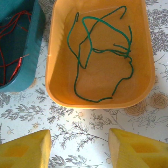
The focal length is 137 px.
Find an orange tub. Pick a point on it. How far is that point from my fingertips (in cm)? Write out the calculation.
Where the fingertips would meet: pixel (79, 135), depth ≈ 9.3 cm
Orange tub: pixel (105, 79), depth ≈ 26.1 cm
Forward = object depth - fingertip depth = 26.1 - 9.3 = 16.8 cm
Right of the fingertips ≈ 5.1 cm
Down from the fingertips ≈ -4.4 cm
Straight-line distance = √(forward² + right² + down²) = √(16.8² + 5.1² + (-4.4)²) = 18.1 cm
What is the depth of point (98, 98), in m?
0.254
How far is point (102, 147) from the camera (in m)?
0.231
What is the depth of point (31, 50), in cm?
27.4
